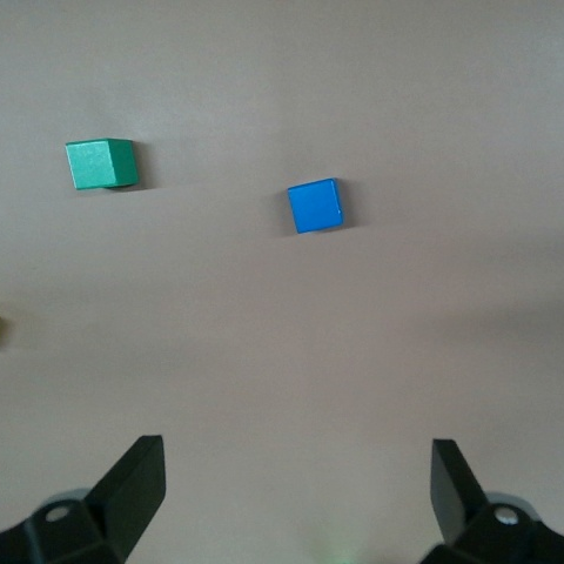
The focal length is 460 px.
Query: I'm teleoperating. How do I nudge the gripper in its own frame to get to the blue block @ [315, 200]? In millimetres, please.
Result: Left 5 mm, up 110 mm, forward 332 mm.
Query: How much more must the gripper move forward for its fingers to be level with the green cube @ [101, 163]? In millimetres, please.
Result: Approx. 340 mm.
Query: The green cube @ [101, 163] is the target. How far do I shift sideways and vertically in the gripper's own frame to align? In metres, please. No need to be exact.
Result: Left 0.23 m, up 0.15 m.
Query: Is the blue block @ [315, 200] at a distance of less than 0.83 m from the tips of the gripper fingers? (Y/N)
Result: Y.
